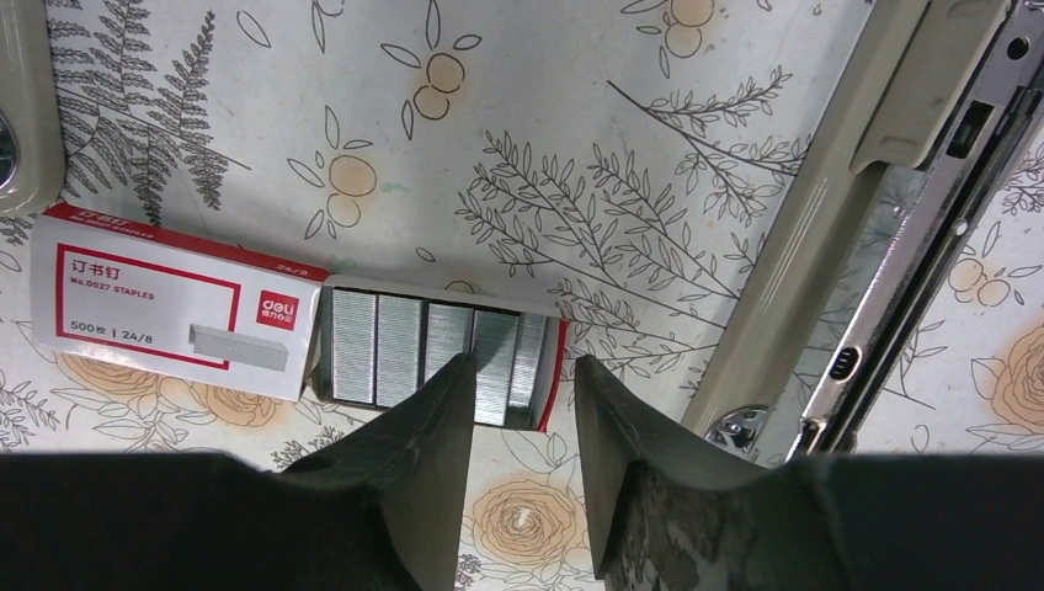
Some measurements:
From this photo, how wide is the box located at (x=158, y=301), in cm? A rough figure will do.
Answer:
Maybe 4 centimeters.
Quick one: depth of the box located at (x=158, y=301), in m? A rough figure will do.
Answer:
0.14 meters.
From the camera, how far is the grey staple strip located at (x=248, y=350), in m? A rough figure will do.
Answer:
Looks like 0.15 meters.
